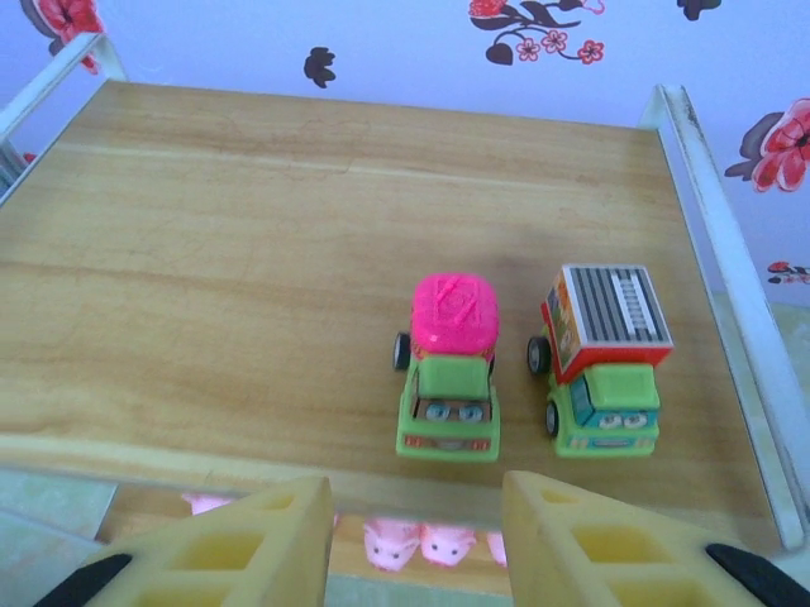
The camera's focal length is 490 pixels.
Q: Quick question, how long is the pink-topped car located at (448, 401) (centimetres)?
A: 5.5 centimeters.
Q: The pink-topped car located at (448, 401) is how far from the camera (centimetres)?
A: 13.3 centimeters.
